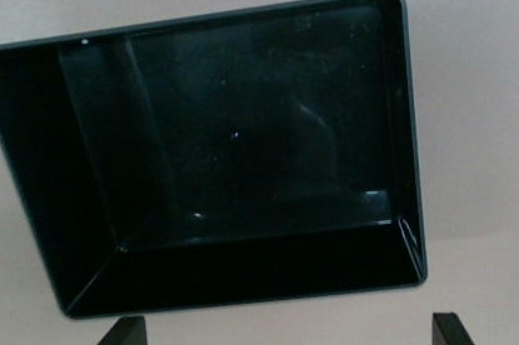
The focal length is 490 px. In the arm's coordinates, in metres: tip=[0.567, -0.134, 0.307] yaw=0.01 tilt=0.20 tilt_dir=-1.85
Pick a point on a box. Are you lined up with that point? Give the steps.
Box: at (413, 206)
Spot straight below the gripper: (326, 107)
Error right in the image ≈ 0.077 m
Error up in the image ≈ -0.071 m
Image right, in the arm's axes = (cos(yaw), sin(yaw)) = (cos(0.01), sin(0.01)) = (1.000, 0.010)
Image up, in the arm's axes = (-sin(yaw), cos(yaw)) = (-0.010, 1.000)
Move = error right × image right + error up × image up = 0.077 × (1.000, 0.010) + (-0.071) × (-0.010, 1.000) = (0.078, -0.070) m
New position = tip + move = (0.567, -0.134) + (0.078, -0.070) = (0.645, -0.204) m
Distance to move = √(0.078² + (-0.070)²) = 0.105 m
Lined up (within 0.02 m)? 0.105 ≥ 0.02, so no
